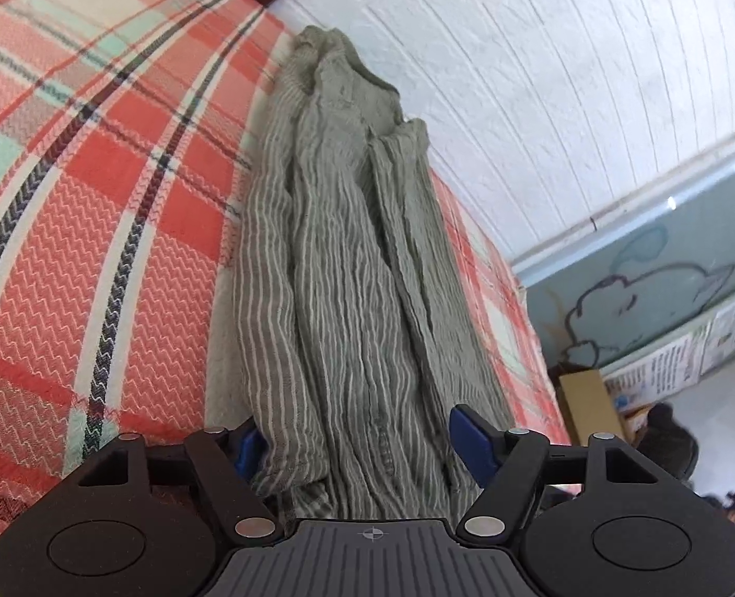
Question: Looking at this photo, what's the depth of the plaid blanket at pixel (67, 259) in metres?
Answer: 0.106

Question: Determine whether the long grey-green striped crinkled garment at pixel (354, 306) is positioned at a distance of less than 0.1 metres from the camera. Yes or no?
Answer: no

Question: Tell me the distance from the viewpoint to the spot at (66, 109). Answer in metres.
Answer: 0.123

Question: Would you say the spot at (129, 487) is behind the spot at (318, 236), depth-wise, from the camera's view? Yes or no?
Answer: no

